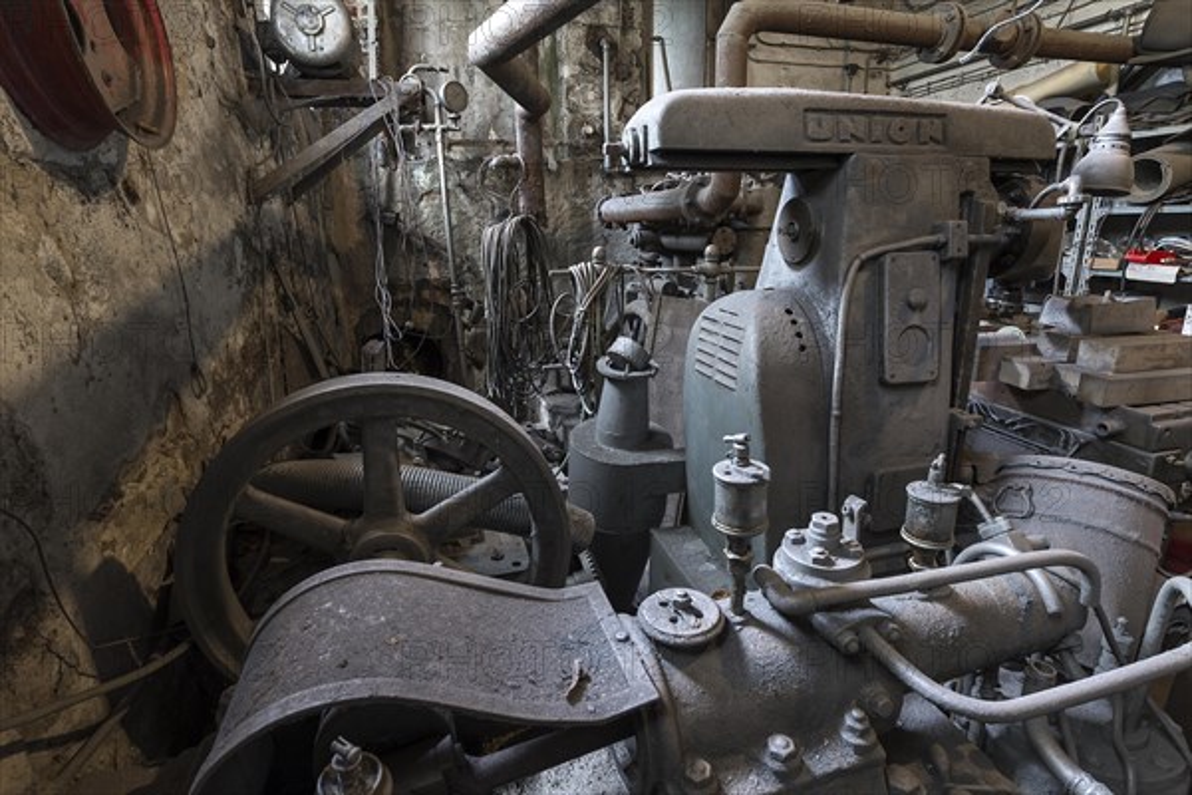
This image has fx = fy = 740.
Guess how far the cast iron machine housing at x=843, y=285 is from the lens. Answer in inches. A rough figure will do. Approximately 60 in.
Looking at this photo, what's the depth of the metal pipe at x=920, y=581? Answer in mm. Approximately 922 mm.
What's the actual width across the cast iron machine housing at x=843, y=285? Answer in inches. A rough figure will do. Approximately 32 in.
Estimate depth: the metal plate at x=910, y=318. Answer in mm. Approximately 1536 mm.
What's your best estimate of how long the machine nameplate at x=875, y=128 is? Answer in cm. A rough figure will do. Approximately 29 cm.
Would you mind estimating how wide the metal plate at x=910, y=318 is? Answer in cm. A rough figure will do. Approximately 11 cm.
